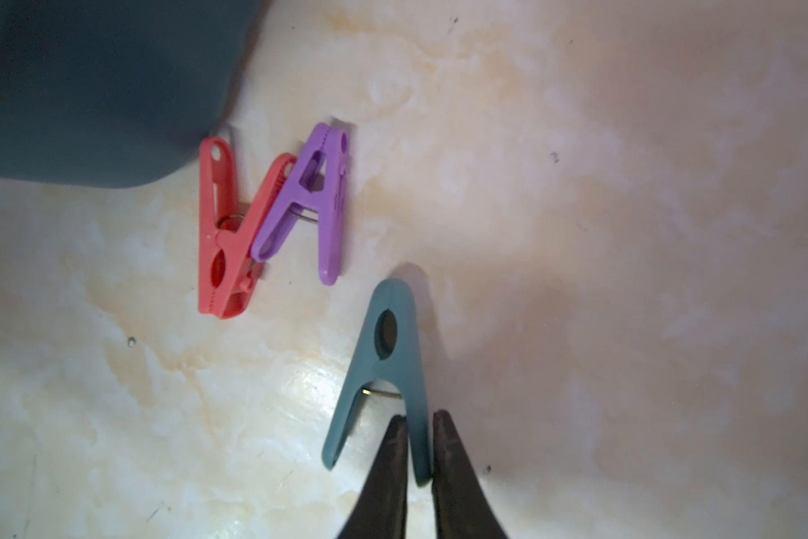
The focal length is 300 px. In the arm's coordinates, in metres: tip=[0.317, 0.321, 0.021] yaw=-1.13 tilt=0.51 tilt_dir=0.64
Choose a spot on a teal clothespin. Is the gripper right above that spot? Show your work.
Teal clothespin: pixel (392, 355)
Where the gripper would land: (424, 436)
Offset right in the picture ≈ -0.010 m
Offset up in the picture ≈ 0.023 m
Picture right, in the arm's axes = (cos(yaw), sin(yaw)) = (cos(-1.13), sin(-1.13)) = (0.427, -0.904)
Picture up, in the arm's axes = (-sin(yaw), cos(yaw)) = (0.904, 0.427)
Move = offset right · picture right + offset up · picture up = -0.010 · (0.427, -0.904) + 0.023 · (0.904, 0.427) = (0.017, 0.019) m
Target = tip + move = (0.317, 0.321) + (0.017, 0.019) = (0.334, 0.340) m
Distance to move = √(0.017² + 0.019²) = 0.025 m
Lined up (within 0.02 m)? 0.025 ≥ 0.02, so no
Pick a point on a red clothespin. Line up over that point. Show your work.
Red clothespin: pixel (223, 234)
Where the gripper would land: (424, 436)
Offset right in the picture ≈ -0.066 m
Offset up in the picture ≈ 0.059 m
Picture right, in the arm's axes = (cos(yaw), sin(yaw)) = (cos(-1.13), sin(-1.13)) = (0.427, -0.904)
Picture up, in the arm's axes = (-sin(yaw), cos(yaw)) = (0.904, 0.427)
Move = offset right · picture right + offset up · picture up = -0.066 · (0.427, -0.904) + 0.059 · (0.904, 0.427) = (0.025, 0.085) m
Target = tip + move = (0.317, 0.321) + (0.025, 0.085) = (0.342, 0.406) m
Distance to move = √(0.025² + 0.085²) = 0.089 m
Already lined up (within 0.02 m)? 0.089 ≥ 0.02, so no
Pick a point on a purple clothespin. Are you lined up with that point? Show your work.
Purple clothespin: pixel (321, 196)
Where the gripper would land: (424, 436)
Offset right in the picture ≈ -0.034 m
Offset up in the picture ≈ 0.071 m
Picture right, in the arm's axes = (cos(yaw), sin(yaw)) = (cos(-1.13), sin(-1.13)) = (0.427, -0.904)
Picture up, in the arm's axes = (-sin(yaw), cos(yaw)) = (0.904, 0.427)
Move = offset right · picture right + offset up · picture up = -0.034 · (0.427, -0.904) + 0.071 · (0.904, 0.427) = (0.050, 0.061) m
Target = tip + move = (0.317, 0.321) + (0.050, 0.061) = (0.367, 0.382) m
Distance to move = √(0.050² + 0.061²) = 0.079 m
Lined up (within 0.02 m)? 0.079 ≥ 0.02, so no
